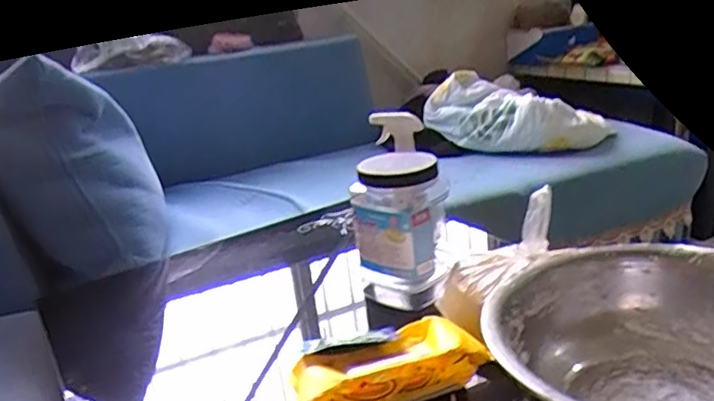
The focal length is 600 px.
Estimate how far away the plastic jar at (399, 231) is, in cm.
93.4
